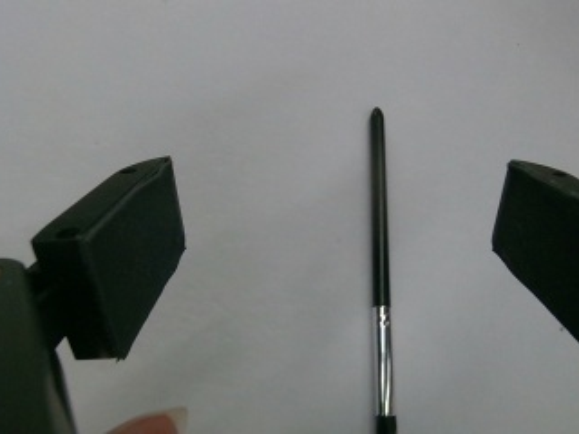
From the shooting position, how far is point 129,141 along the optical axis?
18.8 centimetres

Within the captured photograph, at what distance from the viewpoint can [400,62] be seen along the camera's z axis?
22.2cm

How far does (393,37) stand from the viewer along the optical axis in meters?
0.229

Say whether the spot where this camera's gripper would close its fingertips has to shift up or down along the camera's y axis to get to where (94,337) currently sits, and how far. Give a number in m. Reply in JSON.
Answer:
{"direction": "down", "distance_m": 0.026}

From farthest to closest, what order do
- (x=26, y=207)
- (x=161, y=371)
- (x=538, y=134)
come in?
(x=538, y=134)
(x=26, y=207)
(x=161, y=371)

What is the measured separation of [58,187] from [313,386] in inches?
5.38

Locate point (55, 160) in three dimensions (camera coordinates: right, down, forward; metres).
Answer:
(-0.104, -0.025, 0.182)

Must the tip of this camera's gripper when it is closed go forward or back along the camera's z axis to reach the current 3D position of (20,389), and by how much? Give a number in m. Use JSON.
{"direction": "back", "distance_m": 0.059}

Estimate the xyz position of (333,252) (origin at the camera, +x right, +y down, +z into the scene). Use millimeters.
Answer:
(20, 16, 174)

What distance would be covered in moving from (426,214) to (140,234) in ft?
0.458

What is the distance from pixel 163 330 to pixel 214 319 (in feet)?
0.064

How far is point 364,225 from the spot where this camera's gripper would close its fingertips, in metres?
0.077

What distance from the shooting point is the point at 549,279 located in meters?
0.080

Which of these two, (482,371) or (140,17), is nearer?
(482,371)

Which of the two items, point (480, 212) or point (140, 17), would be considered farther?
point (140, 17)

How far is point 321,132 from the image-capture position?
19.9 cm

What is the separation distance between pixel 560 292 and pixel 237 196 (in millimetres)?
133

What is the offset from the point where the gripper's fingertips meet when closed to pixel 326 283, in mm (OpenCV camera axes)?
(4, 33, 61)

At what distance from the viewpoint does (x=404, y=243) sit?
0.178 m

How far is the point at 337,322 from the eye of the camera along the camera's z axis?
162 mm

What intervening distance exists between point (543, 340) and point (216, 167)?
6.57 inches

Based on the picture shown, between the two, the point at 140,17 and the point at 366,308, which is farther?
the point at 140,17

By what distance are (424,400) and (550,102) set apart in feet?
0.609

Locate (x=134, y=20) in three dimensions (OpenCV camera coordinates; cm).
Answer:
(-8.4, -10.7, 21.9)

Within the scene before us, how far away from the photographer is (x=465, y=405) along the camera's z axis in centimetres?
15.2

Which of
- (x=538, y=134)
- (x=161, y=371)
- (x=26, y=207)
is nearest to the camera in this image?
(x=161, y=371)

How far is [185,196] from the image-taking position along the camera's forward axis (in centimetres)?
17.9
